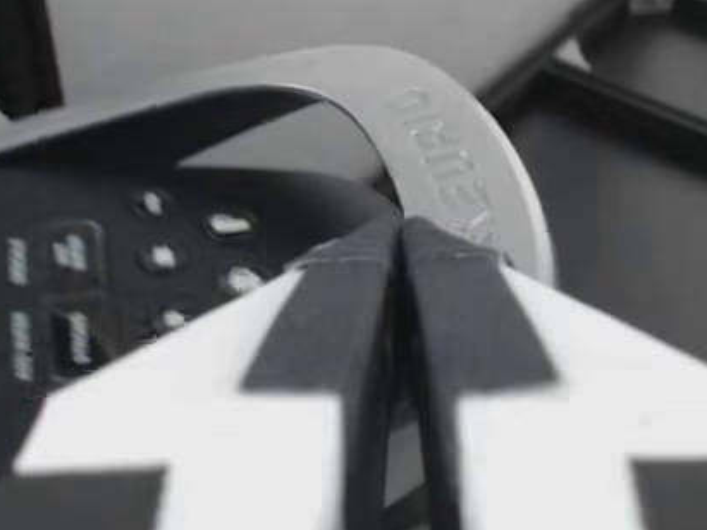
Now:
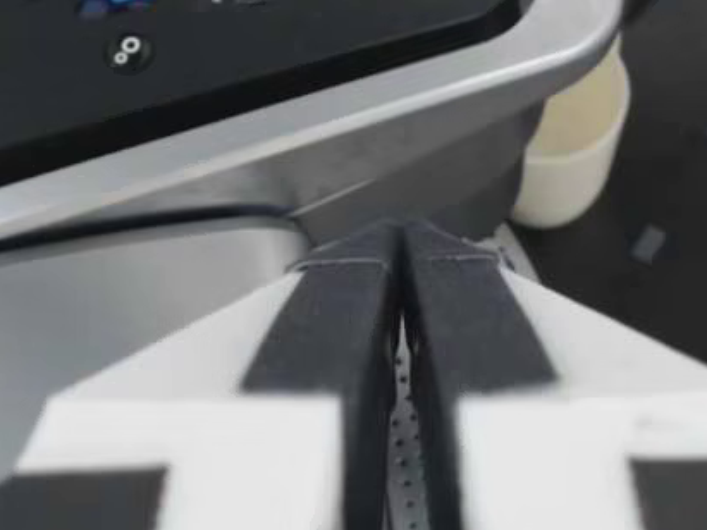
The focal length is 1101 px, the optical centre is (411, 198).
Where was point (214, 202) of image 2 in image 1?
out of view
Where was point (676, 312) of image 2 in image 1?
out of view
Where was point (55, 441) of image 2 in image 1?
on the gripper
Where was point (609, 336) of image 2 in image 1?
on the gripper
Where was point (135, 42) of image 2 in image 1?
out of view
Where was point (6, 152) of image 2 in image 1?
out of view
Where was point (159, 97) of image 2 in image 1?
out of view
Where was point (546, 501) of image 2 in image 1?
on the gripper
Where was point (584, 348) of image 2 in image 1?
on the gripper
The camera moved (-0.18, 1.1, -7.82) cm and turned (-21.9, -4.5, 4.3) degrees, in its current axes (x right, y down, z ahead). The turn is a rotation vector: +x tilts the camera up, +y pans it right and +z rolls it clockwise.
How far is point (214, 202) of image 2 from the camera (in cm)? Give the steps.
Match in image 1: out of view, so can't triangulate
Depth by eye ≈ 25.0 cm
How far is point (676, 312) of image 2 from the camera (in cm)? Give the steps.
Match in image 1: out of view, so can't triangulate
Depth by eye ≈ 52.6 cm
